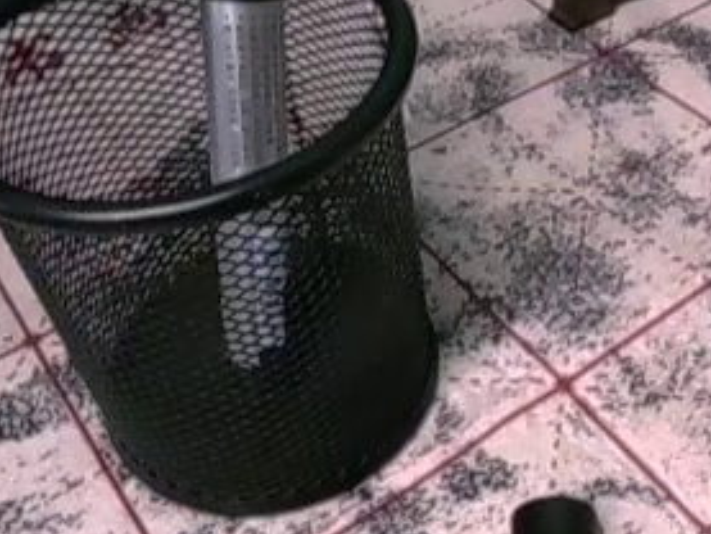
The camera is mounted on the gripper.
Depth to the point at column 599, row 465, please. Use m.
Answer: 0.228 m
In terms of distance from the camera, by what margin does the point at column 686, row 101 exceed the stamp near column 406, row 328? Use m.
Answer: not in view
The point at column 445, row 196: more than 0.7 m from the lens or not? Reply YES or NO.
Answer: NO
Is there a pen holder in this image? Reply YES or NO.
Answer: YES
